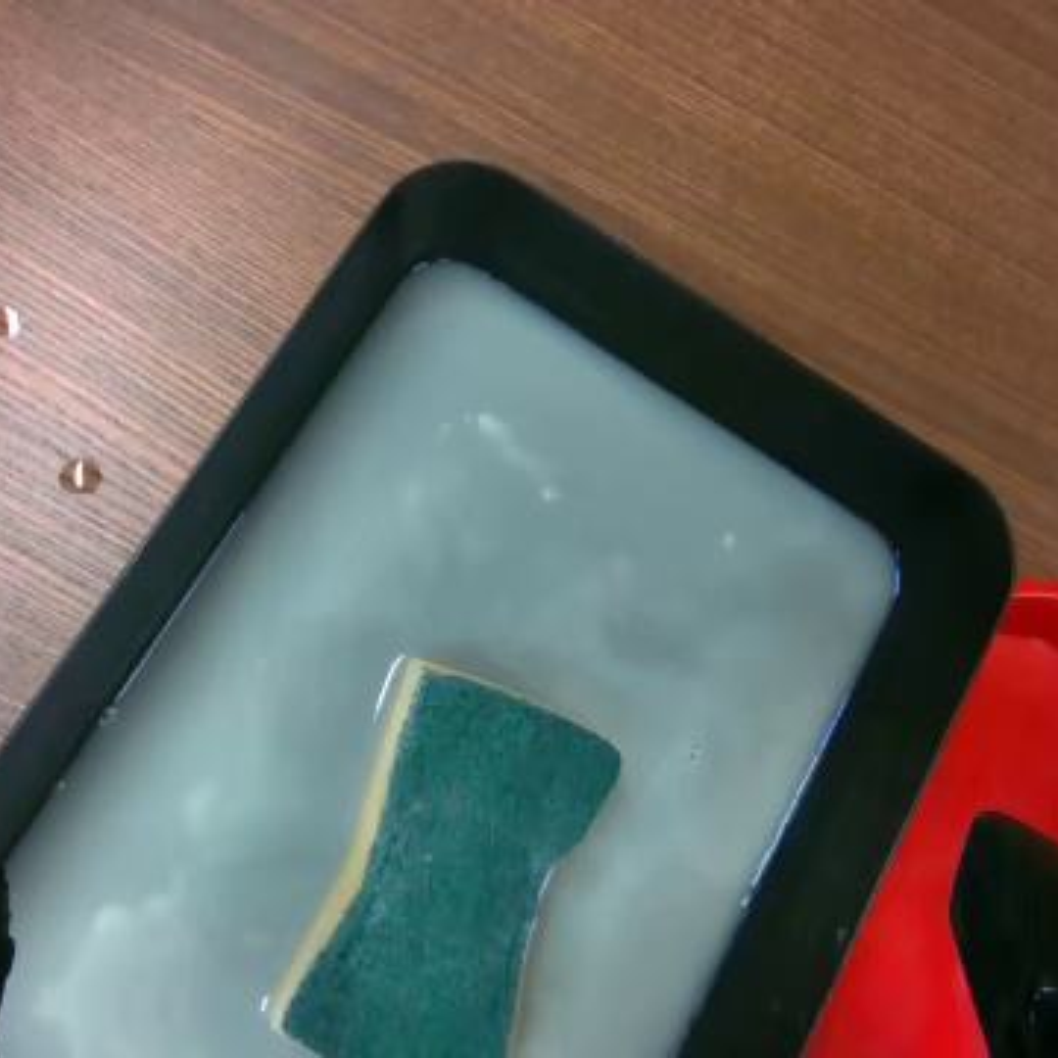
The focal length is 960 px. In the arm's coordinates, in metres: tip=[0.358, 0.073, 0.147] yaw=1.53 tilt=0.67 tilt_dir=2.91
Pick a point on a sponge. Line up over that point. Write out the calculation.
Sponge: at (495, 777)
Going straight down, the gripper lands at: (390, 785)
Gap right in the picture ≈ 0.024 m
Gap up in the picture ≈ 0.002 m
Picture right, in the arm's axes = (cos(yaw), sin(yaw)) = (cos(1.53), sin(1.53)) = (0.041, 0.999)
Picture up, in the arm's axes = (-sin(yaw), cos(yaw)) = (-0.999, 0.041)
Move = gap right · picture right + gap up · picture up = 0.024 · (0.041, 0.999) + 0.002 · (-0.999, 0.041) = (-0.001, 0.024) m
New position = tip + move = (0.358, 0.073) + (-0.001, 0.024) = (0.357, 0.097) m
Length of the move = √((-0.001)² + 0.024²) = 0.024 m
Lined up before moving (within 0.02 m)? 0.024 ≥ 0.02, so no
